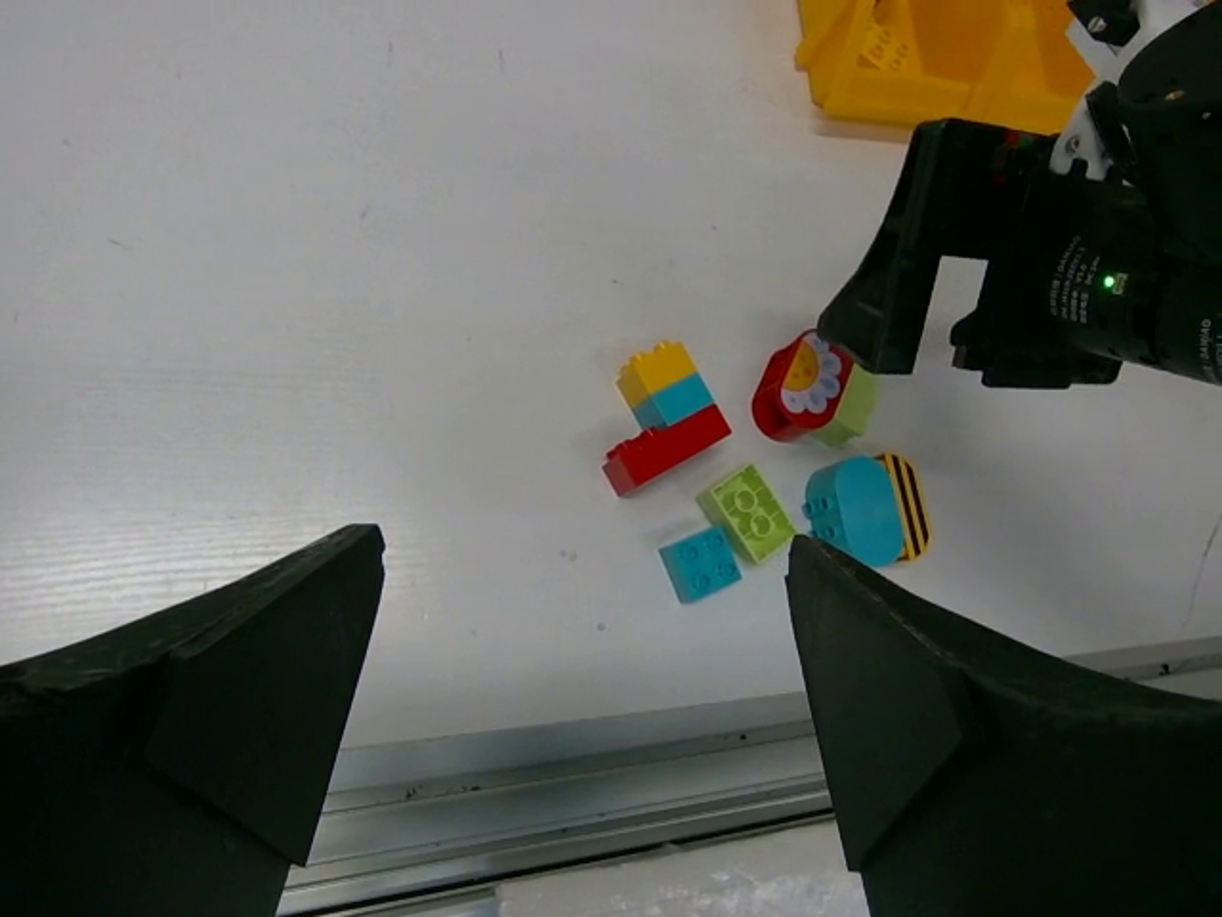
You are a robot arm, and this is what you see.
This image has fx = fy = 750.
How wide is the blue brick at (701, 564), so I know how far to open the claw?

3.6 cm.

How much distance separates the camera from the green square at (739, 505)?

41.2 cm.

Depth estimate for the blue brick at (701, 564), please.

39.4 cm.

